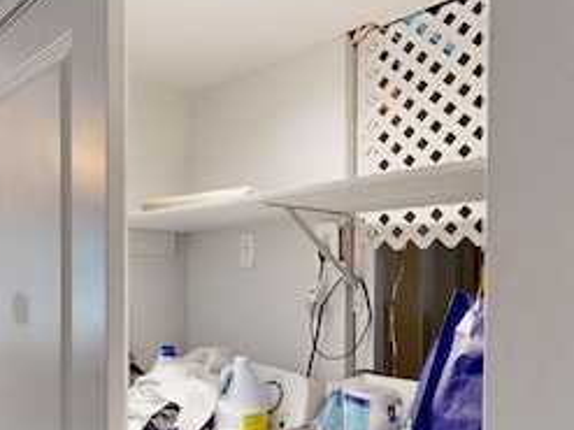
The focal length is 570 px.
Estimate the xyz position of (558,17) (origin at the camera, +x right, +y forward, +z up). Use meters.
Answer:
(0.18, 0.41, 0.13)

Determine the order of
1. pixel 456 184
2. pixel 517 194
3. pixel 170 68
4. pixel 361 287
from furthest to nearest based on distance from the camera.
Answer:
pixel 170 68
pixel 361 287
pixel 456 184
pixel 517 194

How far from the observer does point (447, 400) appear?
2.54 feet

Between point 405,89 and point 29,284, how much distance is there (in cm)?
112

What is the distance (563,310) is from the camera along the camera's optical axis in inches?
15.3

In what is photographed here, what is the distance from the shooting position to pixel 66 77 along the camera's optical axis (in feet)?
3.26

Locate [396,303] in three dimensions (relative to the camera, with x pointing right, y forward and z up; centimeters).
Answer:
(31, 164, -26)

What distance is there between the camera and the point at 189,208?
1592 millimetres

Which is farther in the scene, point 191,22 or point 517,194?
point 191,22

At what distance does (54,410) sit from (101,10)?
67 cm

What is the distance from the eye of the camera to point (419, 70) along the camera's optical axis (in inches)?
64.8

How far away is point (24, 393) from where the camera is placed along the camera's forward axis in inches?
41.8

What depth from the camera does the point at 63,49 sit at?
998 millimetres

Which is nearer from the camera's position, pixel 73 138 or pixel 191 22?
pixel 73 138

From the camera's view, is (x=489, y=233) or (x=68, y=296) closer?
(x=489, y=233)

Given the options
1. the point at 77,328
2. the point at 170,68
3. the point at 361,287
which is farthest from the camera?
the point at 170,68

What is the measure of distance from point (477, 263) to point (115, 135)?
99 centimetres

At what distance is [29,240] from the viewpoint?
3.50ft

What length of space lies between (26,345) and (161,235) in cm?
109

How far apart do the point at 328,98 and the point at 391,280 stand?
1.94ft

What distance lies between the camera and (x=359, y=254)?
1.70 metres

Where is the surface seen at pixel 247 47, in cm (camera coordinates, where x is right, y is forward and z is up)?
(-13, 188, 52)

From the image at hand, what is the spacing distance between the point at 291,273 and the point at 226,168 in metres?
0.51
